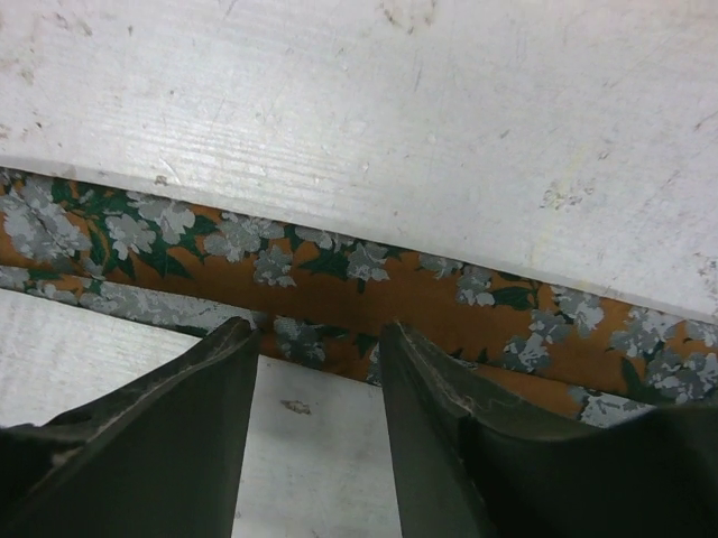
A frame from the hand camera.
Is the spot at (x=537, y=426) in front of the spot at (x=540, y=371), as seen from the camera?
Yep

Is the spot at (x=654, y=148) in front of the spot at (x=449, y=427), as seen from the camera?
Nope

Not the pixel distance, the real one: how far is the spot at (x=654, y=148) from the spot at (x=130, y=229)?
~0.187m

